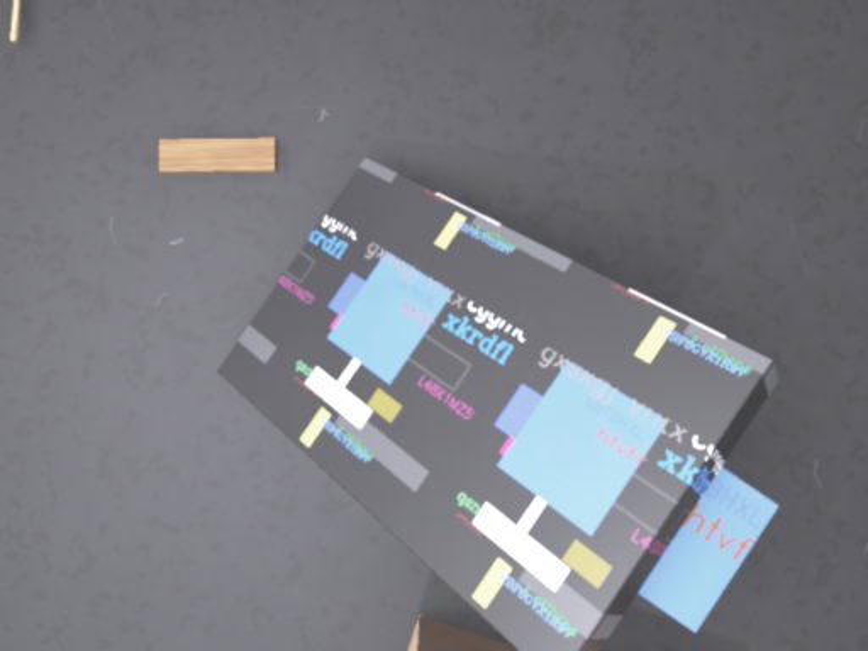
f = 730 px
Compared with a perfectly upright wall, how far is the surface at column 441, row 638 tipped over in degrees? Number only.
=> 0
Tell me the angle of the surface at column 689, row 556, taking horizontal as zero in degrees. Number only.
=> 0
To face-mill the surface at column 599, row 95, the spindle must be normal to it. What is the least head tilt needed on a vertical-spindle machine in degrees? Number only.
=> 0
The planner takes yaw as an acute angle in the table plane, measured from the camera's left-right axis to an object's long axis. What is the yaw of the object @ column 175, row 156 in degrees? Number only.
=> 1
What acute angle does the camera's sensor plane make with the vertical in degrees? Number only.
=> 87
